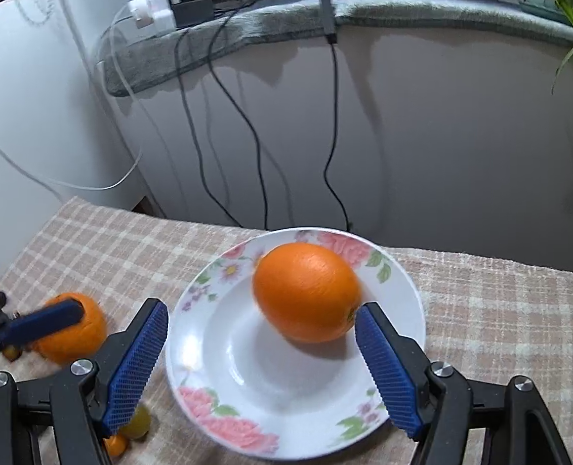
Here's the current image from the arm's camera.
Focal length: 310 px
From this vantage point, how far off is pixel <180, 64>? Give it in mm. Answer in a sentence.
In camera coordinates, pixel <180, 64> has a depth of 388 millimetres.
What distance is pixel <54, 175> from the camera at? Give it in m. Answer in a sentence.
Pixel <54, 175> has a depth from the camera of 0.431 metres.
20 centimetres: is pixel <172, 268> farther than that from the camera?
Yes
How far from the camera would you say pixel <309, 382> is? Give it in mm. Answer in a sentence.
Along the camera's viewing axis, pixel <309, 382> is 196 millimetres out.
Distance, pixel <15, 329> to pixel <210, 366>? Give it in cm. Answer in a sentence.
The estimated distance from pixel <210, 366> to pixel <15, 329> is 13.6 centimetres.
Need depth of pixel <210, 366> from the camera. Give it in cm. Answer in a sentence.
Pixel <210, 366> is at a depth of 20.4 centimetres.
